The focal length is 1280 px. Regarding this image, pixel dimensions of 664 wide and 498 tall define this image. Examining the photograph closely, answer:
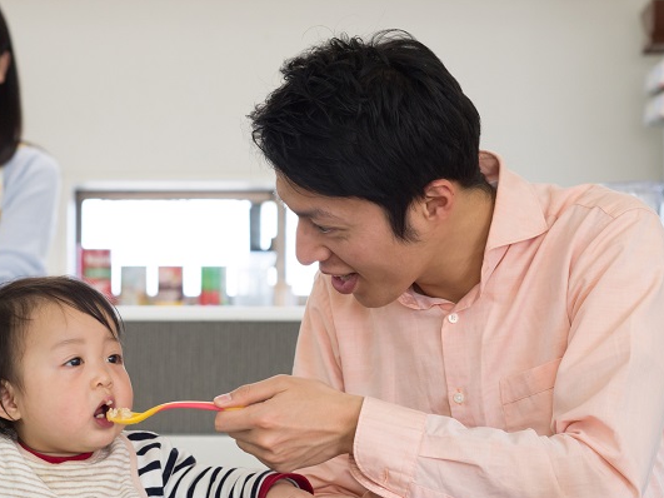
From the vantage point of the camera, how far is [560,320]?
1467mm

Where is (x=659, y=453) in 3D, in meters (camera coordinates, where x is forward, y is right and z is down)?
(1.55, 0.39, 0.24)

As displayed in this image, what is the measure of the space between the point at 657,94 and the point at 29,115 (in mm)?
2018

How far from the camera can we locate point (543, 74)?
4.25m

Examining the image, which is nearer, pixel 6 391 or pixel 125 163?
pixel 6 391

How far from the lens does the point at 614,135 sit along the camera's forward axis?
4.25 meters

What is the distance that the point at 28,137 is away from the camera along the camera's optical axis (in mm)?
4082

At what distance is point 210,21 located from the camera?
4.18 metres

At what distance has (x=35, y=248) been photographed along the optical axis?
240 centimetres

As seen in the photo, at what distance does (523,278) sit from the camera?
4.98 ft

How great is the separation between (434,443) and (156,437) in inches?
16.3

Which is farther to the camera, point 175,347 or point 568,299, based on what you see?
point 175,347

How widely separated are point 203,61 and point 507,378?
2843 mm

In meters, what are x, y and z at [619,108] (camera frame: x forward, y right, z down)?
(4.25, 0.94, -0.46)

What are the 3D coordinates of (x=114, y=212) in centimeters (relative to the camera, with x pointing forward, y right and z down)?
(425, -73, -12)

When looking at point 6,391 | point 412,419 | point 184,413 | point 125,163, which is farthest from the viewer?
point 125,163

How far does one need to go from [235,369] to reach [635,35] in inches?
98.1

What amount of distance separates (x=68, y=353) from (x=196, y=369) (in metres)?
0.74

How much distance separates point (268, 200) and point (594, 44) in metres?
1.19

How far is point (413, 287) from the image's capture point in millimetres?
1606

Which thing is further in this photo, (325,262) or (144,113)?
(144,113)

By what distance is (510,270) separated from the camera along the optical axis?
152 centimetres

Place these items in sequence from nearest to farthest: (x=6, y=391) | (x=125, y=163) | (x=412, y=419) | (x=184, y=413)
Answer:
(x=412, y=419) < (x=6, y=391) < (x=184, y=413) < (x=125, y=163)
